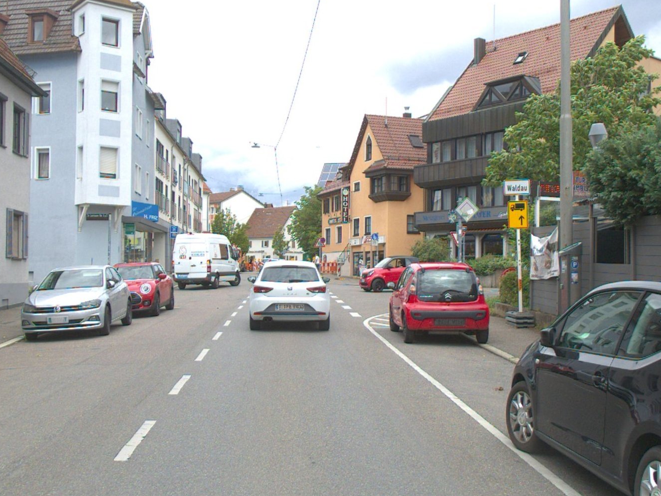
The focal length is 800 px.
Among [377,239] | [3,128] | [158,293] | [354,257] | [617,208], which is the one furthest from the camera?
[354,257]

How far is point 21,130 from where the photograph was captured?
82.6 ft

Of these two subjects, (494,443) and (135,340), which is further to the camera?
(135,340)

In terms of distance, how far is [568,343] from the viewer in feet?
20.7

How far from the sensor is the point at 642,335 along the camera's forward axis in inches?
201

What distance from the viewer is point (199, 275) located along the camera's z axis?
127 feet

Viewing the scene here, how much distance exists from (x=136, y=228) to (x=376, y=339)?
2797 cm

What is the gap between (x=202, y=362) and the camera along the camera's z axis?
1190 cm

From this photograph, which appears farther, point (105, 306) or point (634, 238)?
point (105, 306)

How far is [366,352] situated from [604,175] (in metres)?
4.76

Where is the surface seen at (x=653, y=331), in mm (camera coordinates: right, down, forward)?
(1965, 487, 4966)

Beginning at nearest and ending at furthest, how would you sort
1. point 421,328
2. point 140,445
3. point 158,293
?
point 140,445
point 421,328
point 158,293

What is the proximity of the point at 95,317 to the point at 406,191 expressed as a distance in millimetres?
43627

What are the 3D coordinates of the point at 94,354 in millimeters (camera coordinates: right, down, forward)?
(-3940, 1684, 13285)

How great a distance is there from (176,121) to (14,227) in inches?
1945

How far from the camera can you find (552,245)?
17.4 metres

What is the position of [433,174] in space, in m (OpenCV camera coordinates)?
(6.43, -4.40, 50.80)

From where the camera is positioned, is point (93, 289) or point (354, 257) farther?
point (354, 257)

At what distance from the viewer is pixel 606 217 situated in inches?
572

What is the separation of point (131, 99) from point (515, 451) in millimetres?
35676

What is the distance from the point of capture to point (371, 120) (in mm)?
60742

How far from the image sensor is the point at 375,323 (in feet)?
63.3

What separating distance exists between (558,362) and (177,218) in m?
68.3
